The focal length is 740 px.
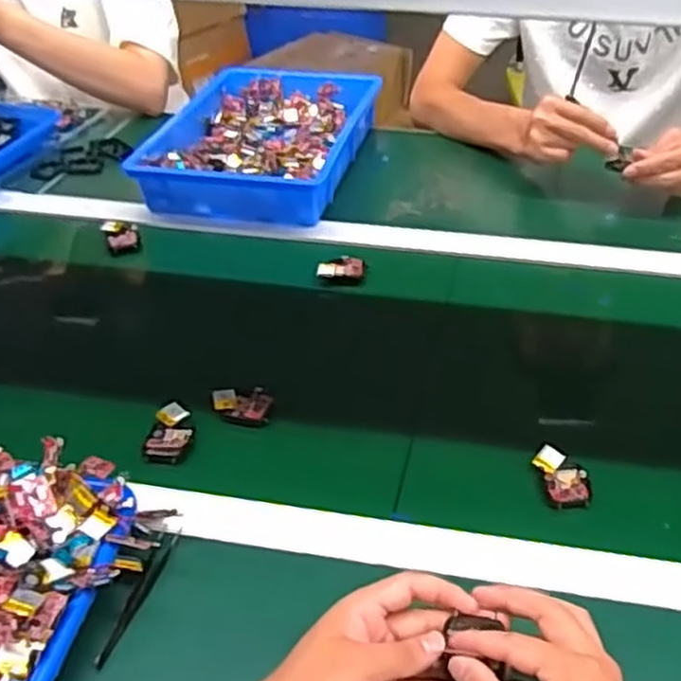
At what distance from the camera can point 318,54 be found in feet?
8.42

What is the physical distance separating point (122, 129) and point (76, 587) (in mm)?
807

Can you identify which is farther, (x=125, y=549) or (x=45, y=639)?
(x=125, y=549)

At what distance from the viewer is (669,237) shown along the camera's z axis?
0.86 metres

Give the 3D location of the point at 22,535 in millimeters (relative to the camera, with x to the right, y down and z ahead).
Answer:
(-211, 133, 503)

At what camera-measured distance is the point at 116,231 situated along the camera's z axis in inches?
35.28

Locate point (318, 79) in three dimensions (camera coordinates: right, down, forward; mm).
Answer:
(-25, -370, 1126)

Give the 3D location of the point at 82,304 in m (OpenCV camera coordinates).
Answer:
(-0.468, -0.057, 1.432)

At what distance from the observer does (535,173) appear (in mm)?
1107

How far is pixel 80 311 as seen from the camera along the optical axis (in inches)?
56.40

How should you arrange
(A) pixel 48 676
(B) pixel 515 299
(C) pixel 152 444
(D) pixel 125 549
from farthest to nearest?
(B) pixel 515 299 → (C) pixel 152 444 → (D) pixel 125 549 → (A) pixel 48 676

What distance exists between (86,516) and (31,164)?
2.144ft

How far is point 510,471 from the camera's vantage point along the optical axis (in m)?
0.59

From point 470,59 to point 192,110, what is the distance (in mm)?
398

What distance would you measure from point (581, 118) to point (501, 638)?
66.9 centimetres

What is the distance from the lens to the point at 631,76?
1.08 meters

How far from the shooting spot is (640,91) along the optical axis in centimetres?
108.6

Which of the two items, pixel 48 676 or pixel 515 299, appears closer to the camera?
pixel 48 676

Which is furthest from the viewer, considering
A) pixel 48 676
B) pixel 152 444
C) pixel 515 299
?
pixel 515 299

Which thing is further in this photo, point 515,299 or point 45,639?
point 515,299

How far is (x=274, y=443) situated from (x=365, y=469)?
83mm

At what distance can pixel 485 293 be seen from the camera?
80.8 cm

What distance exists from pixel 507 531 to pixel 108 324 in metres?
1.04
